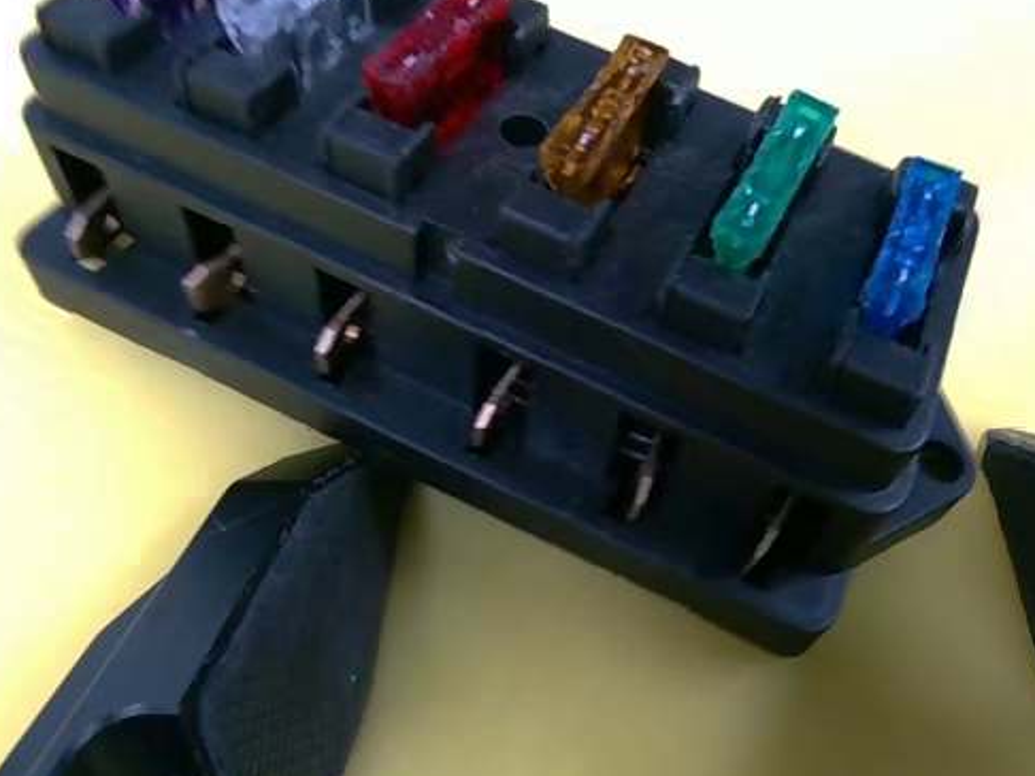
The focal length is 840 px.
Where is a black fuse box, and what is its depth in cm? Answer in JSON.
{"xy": [710, 431], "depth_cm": 7.3}
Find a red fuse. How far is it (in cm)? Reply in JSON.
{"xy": [439, 69], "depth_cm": 7.5}
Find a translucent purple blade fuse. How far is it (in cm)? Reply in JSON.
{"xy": [904, 267], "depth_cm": 7.1}
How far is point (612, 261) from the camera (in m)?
0.075
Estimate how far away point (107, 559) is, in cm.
8.9
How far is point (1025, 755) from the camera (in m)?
0.087
